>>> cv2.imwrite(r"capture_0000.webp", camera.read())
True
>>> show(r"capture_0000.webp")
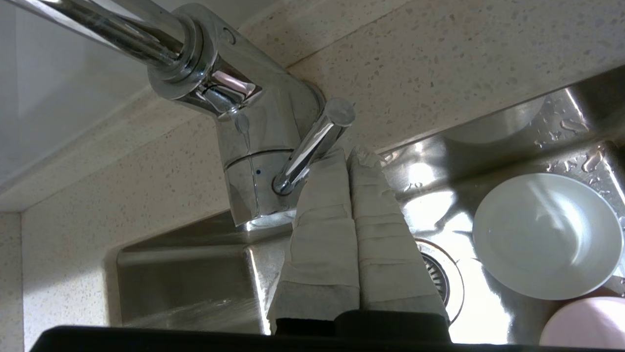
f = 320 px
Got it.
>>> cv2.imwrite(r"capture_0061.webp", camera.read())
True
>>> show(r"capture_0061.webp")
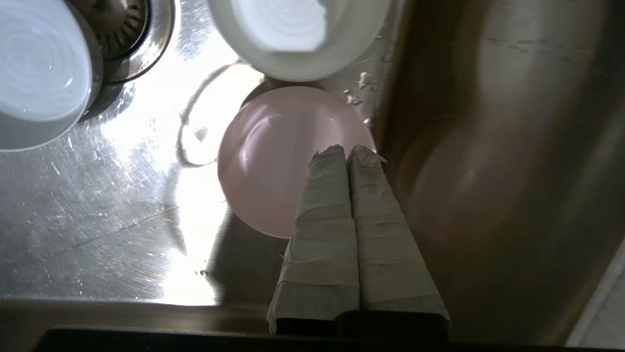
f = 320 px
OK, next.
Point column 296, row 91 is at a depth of 260mm.
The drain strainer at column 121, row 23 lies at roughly 237mm from the camera.
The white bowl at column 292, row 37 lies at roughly 250mm from the camera.
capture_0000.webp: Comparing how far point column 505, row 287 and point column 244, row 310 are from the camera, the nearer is point column 505, row 287.
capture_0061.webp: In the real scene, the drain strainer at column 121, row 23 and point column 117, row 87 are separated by 48mm, point to point.
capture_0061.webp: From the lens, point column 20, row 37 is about 222mm away.
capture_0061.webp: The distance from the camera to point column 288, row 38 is 250mm.
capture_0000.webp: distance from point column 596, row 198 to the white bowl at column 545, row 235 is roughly 58mm
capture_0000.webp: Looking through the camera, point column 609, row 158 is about 318mm away.
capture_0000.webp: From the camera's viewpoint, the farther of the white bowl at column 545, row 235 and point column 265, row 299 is point column 265, row 299.
